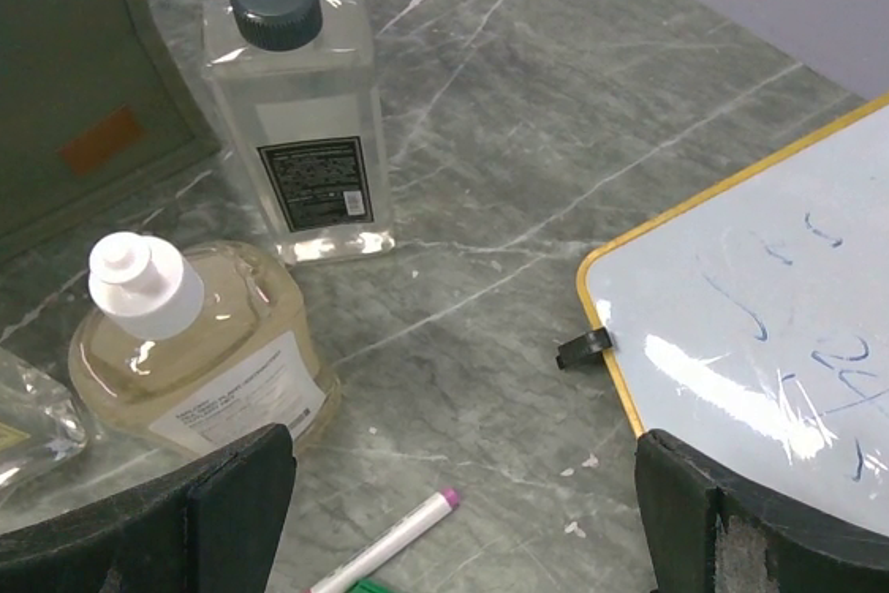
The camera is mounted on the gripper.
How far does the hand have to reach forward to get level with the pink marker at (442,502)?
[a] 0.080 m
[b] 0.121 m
[a] 0.080 m
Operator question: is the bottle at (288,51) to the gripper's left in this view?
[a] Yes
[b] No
[a] Yes
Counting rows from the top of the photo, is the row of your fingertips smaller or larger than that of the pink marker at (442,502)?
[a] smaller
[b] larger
[a] smaller
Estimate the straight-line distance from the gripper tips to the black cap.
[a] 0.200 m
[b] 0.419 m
[a] 0.200 m
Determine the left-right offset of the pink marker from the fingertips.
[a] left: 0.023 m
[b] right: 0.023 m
[a] left: 0.023 m
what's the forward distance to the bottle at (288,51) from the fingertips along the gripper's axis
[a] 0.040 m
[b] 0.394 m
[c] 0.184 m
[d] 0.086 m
[c] 0.184 m
